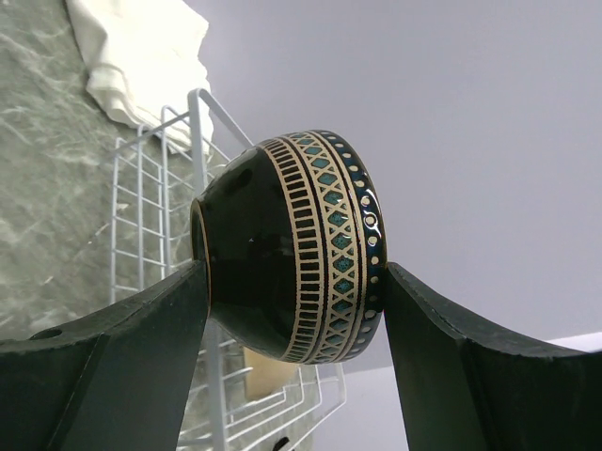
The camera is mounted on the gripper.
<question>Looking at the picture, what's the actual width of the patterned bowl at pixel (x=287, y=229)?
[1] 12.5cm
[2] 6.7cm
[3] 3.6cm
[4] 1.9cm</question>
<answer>[2]</answer>
